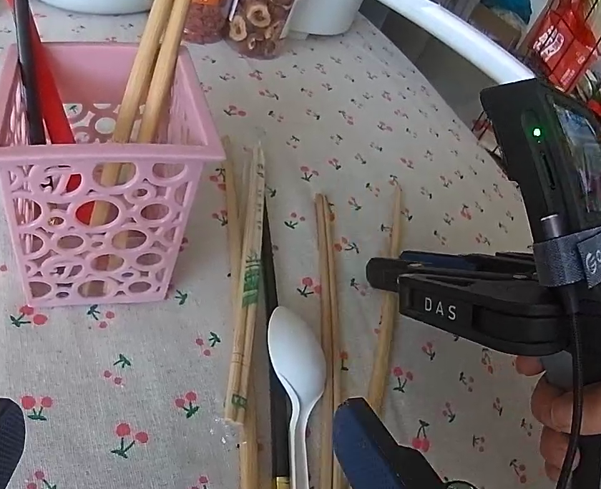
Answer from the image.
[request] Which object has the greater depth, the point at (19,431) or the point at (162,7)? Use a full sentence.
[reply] Of the pair the point at (19,431) and the point at (162,7), the one farther out is the point at (162,7).
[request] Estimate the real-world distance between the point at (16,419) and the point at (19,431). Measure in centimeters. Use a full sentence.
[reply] Going straight from the point at (16,419) to the point at (19,431) covers 0.4 cm.
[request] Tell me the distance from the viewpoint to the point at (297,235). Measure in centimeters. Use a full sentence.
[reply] The z-distance from the camera to the point at (297,235) is 27.1 cm.
